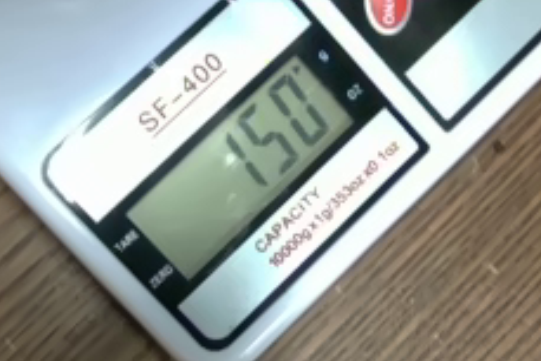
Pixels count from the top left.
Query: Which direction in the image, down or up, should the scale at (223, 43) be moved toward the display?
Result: Down
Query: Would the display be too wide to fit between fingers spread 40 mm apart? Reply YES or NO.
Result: NO
